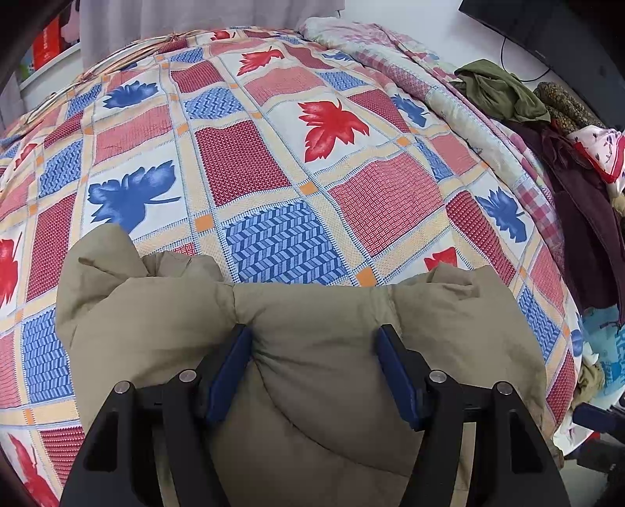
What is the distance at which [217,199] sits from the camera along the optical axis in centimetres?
23.5

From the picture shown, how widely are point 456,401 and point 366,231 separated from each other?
0.199 m

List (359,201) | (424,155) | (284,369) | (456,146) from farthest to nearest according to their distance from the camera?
(456,146) → (424,155) → (359,201) → (284,369)

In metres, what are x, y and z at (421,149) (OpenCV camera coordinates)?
(0.165, -0.182, 0.314)

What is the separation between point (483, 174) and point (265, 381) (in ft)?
1.623

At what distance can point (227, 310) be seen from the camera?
0.126m

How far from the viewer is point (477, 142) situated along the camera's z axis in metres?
0.378

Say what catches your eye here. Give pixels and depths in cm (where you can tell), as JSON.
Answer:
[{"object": "rolled pink quilt", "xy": [375, 43]}, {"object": "patchwork leaf-print bedspread", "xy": [242, 156], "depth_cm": 27.7}, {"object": "puffy khaki padded jacket", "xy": [305, 351], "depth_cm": 11.6}]

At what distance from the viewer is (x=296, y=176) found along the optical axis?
27.5 centimetres

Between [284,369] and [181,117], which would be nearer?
[284,369]

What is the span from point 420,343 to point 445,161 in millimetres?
363

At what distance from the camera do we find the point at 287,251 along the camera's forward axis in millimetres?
218

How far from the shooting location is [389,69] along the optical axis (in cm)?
46.6

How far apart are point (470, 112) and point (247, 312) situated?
588 mm

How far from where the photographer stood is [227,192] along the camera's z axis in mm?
240

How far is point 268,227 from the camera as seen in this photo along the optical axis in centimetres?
22.6

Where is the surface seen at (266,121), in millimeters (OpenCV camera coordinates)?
(-71, -217, 309)
